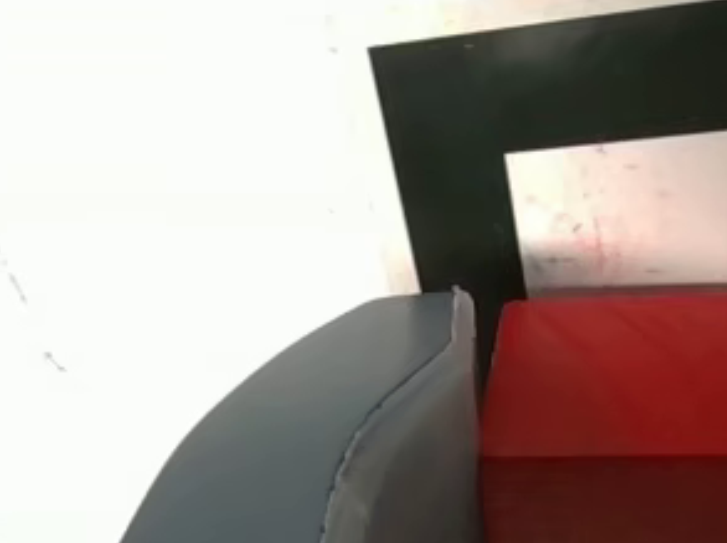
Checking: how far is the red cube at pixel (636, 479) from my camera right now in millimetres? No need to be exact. About 118 mm
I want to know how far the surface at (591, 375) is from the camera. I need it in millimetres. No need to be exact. About 133 mm
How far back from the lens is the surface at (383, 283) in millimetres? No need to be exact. About 167 mm
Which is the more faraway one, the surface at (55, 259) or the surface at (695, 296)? The surface at (55, 259)
